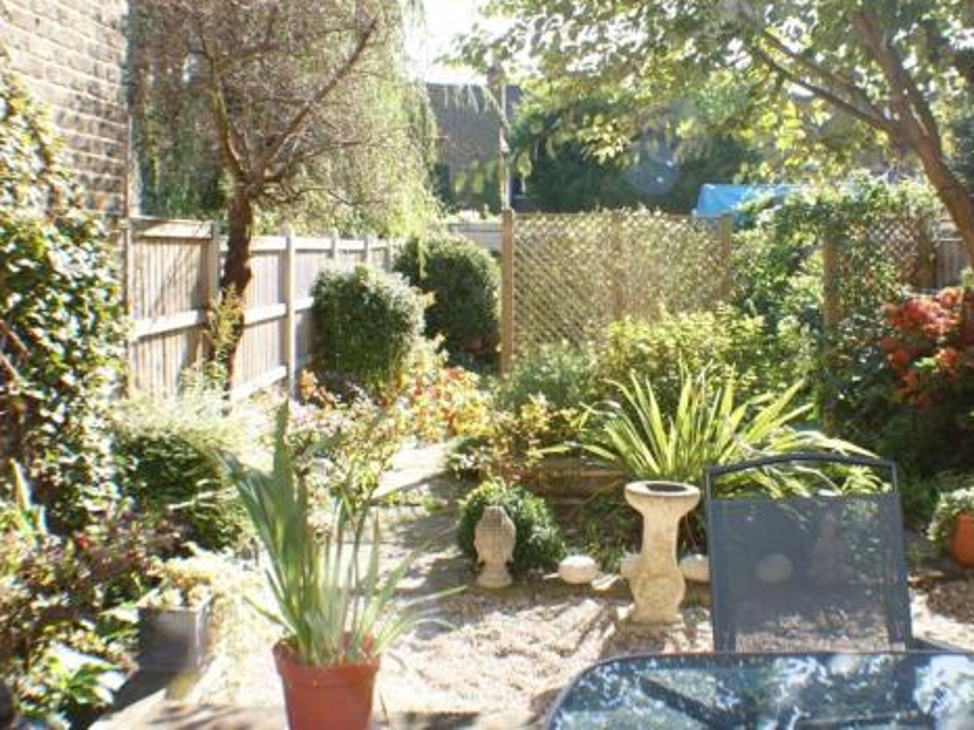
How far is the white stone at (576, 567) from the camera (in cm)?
610.0
